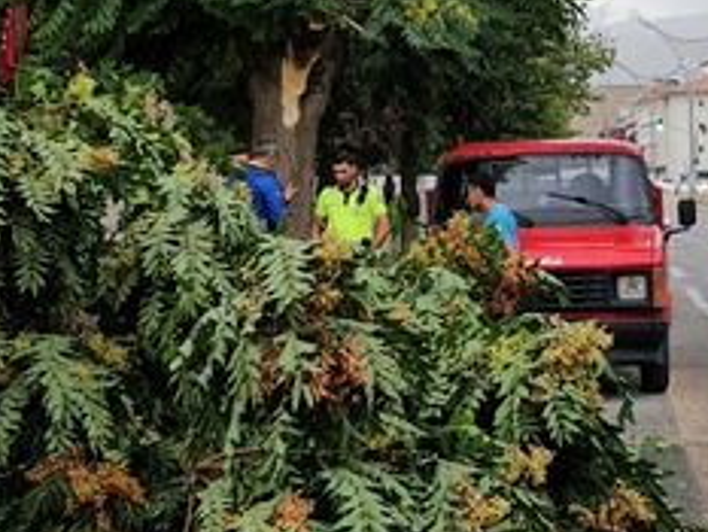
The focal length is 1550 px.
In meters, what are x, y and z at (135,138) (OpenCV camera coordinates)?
(-0.90, -0.53, 6.39)

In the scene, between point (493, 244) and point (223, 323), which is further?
point (493, 244)

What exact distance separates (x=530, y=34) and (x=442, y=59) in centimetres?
135

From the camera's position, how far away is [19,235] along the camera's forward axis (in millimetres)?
5817

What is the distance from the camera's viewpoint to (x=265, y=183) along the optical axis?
32.7ft

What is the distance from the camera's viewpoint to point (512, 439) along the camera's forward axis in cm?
583

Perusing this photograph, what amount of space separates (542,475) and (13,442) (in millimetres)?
2020

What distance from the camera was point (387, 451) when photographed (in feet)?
17.4

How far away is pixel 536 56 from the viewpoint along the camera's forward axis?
52.3 ft

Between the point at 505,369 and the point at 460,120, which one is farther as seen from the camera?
the point at 460,120

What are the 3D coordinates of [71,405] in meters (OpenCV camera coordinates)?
(-1.03, 0.51, 5.68)

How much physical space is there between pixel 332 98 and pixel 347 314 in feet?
34.1

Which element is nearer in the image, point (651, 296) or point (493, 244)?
point (493, 244)

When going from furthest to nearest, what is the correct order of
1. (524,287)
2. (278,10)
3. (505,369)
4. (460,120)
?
(460,120), (278,10), (524,287), (505,369)

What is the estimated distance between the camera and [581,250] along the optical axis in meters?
11.3

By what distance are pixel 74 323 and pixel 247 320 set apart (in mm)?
994

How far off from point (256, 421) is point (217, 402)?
0.22m

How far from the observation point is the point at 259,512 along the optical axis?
4940 millimetres

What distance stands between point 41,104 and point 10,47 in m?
12.5

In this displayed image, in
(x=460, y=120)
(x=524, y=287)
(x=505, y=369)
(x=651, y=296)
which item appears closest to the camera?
(x=505, y=369)

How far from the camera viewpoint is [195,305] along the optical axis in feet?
18.3

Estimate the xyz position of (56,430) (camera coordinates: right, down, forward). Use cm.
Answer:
(-108, 60, 567)

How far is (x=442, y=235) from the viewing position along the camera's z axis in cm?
823
